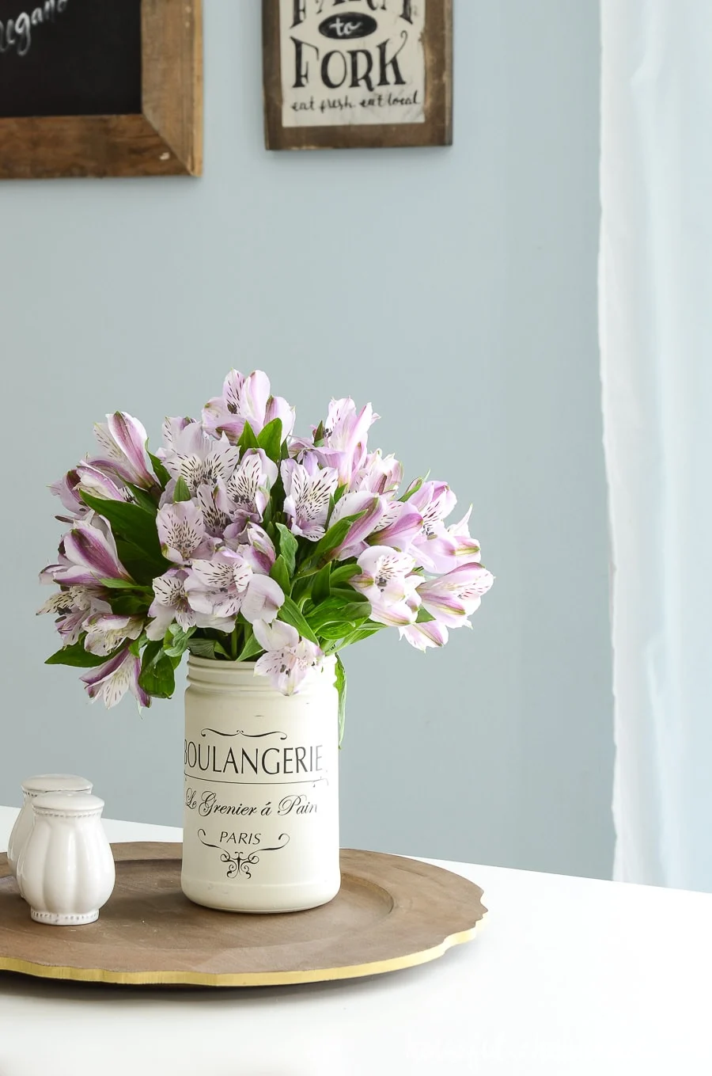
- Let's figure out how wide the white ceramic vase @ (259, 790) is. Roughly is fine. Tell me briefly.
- Approximately 101 mm.
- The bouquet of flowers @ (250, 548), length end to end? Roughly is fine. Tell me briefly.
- Maybe 283 mm.
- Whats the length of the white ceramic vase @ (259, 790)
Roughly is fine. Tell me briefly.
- Roughly 166 mm.
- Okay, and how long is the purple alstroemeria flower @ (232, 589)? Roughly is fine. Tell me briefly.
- I make the purple alstroemeria flower @ (232, 589) about 62 mm.
